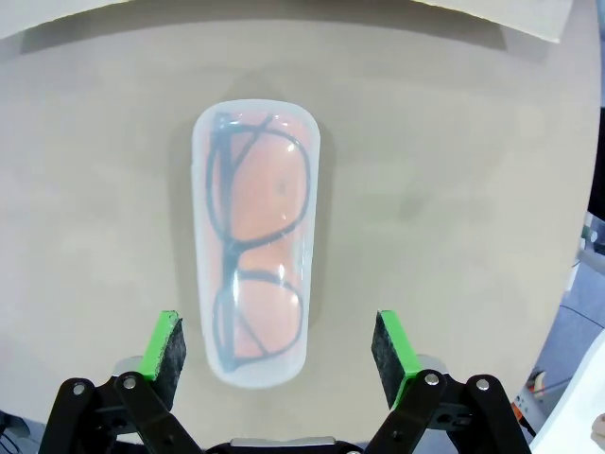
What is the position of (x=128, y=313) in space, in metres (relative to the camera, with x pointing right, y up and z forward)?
(-0.115, -0.053, 0.199)

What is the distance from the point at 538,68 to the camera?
171 mm

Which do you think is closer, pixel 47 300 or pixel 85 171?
pixel 85 171

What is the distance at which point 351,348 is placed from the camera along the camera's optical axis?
22.6cm

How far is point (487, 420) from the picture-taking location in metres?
0.07

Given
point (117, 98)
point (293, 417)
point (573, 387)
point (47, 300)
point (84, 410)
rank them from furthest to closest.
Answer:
point (573, 387), point (293, 417), point (47, 300), point (117, 98), point (84, 410)

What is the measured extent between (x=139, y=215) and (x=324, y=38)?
14.0cm

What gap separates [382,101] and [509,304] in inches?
7.36

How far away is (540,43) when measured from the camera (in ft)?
0.54

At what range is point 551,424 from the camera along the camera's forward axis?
352 millimetres

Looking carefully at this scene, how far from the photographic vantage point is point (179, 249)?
0.619 feet

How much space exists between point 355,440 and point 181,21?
0.34m

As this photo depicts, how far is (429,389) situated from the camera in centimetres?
8.8

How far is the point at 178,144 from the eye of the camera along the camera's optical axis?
16.9 cm

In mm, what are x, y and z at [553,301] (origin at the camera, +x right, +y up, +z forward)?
(224, -61, 242)

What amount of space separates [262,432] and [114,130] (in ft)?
0.82

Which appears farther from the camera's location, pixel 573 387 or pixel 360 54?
pixel 573 387

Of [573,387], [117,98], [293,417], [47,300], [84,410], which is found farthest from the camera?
[573,387]

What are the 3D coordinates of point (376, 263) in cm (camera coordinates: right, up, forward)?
(4.5, -1.9, 20.5)

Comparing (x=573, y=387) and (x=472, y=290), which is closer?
(x=472, y=290)

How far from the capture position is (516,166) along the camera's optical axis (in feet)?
0.64

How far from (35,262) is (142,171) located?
10.9 cm

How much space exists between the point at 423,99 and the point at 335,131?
0.179 ft
